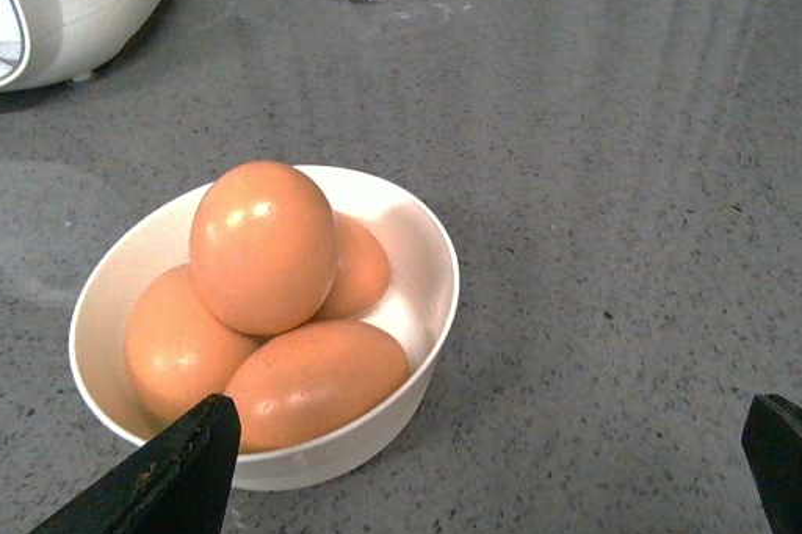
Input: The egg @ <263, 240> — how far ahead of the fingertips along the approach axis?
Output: 2.7 inches.
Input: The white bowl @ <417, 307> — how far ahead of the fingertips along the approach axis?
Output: 4.2 inches.
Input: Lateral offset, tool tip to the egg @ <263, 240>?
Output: Left 2.0 inches.
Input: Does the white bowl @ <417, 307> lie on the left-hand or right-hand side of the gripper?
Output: Left.
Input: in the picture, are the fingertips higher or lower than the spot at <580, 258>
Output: Lower.
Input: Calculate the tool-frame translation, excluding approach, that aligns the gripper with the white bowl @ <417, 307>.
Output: Left 0.5 inches; down 2.0 inches.
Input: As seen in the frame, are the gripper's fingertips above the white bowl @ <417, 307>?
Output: No.
